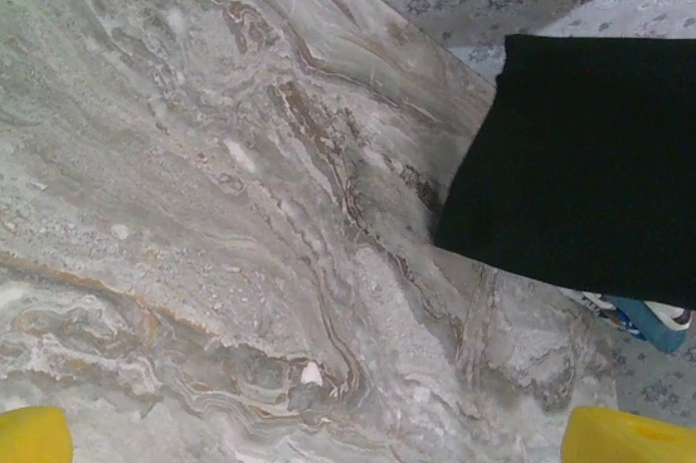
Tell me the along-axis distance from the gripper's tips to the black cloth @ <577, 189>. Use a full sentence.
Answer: The approach-axis offset between the TCP and the black cloth @ <577, 189> is 328 millimetres.
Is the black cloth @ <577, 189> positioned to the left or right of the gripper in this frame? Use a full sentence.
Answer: The lateral correction needed for the black cloth @ <577, 189> is to the right.
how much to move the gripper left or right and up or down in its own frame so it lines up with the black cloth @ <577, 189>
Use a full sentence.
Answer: To center the black cloth @ <577, 189> on the tool axis, the gripper moves 221 millimetres to the right and 60 millimetres down.
